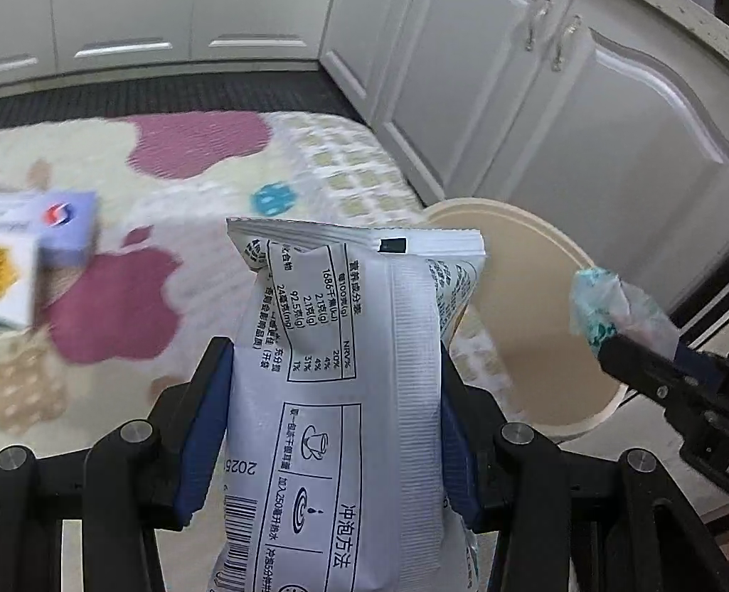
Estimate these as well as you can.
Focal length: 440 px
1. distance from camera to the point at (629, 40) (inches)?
18.9
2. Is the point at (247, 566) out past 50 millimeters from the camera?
yes
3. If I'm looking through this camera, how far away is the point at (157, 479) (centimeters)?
6.7
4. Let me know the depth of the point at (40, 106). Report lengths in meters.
0.981
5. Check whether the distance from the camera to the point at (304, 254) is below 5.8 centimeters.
no
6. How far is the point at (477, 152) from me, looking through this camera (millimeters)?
855
